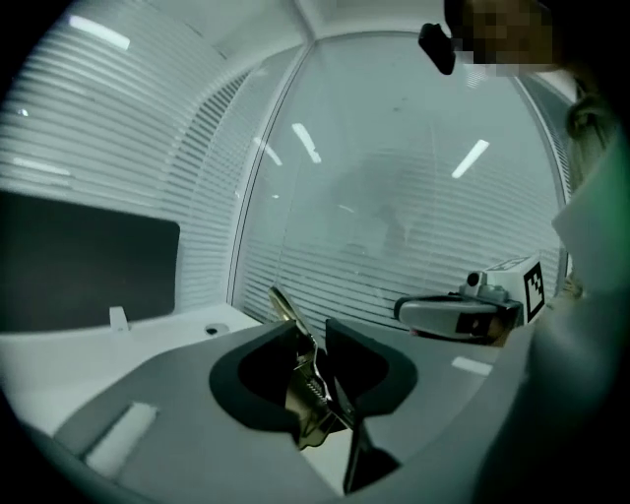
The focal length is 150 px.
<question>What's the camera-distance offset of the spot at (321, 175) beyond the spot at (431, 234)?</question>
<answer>about 11.2 centimetres</answer>
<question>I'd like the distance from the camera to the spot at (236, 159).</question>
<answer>about 41.4 centimetres</answer>
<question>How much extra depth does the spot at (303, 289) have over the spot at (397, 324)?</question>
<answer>about 10.0 centimetres</answer>
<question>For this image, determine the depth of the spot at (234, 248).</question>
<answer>about 48.9 centimetres</answer>
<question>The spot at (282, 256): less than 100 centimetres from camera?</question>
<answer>yep</answer>
